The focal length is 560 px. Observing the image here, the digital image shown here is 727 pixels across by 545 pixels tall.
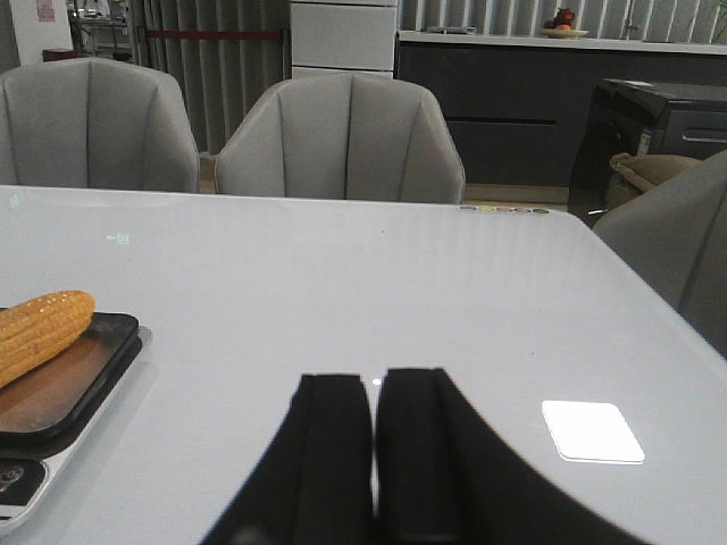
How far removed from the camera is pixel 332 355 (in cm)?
47.5

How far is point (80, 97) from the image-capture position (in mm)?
1133

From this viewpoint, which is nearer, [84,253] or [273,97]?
[84,253]

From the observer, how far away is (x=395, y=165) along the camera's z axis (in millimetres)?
1107

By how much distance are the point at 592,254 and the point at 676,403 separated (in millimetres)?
301

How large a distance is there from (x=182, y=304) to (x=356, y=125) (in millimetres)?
689

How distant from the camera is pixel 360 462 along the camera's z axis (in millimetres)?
86

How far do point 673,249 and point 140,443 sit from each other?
2.214ft

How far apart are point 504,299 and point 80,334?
39.6 cm

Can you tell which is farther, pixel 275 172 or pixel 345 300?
pixel 275 172

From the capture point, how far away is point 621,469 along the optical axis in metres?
0.366

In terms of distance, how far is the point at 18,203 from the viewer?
808mm

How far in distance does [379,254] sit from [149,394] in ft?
1.109

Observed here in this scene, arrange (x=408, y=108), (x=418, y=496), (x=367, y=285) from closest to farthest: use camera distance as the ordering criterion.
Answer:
(x=418, y=496), (x=367, y=285), (x=408, y=108)

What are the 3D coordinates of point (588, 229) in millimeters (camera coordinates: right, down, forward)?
(322, -41, 791)

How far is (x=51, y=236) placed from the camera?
69.9cm

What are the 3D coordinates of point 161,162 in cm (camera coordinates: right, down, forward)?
(-37.9, -18.4, 107.3)

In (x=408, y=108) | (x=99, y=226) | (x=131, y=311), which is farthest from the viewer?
(x=408, y=108)

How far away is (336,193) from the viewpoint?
1157 mm

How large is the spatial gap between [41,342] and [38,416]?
0.055m

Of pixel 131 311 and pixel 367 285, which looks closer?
pixel 131 311

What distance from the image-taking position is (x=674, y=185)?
74.7cm

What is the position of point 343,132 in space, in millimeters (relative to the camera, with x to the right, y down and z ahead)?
(-34, -261, 1147)
